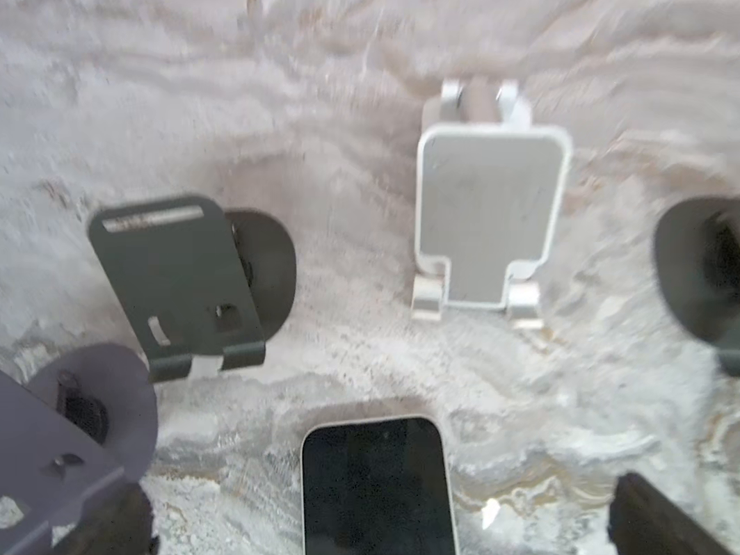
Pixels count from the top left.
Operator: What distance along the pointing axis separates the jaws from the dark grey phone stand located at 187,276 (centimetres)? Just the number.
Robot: 12.1
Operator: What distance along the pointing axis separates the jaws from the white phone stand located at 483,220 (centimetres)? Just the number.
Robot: 14.2
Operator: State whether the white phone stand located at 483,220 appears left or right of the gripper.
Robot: right
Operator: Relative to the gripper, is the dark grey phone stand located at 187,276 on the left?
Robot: Yep.
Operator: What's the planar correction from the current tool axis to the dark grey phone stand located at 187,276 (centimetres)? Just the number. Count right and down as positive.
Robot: [-8.4, 2.0]
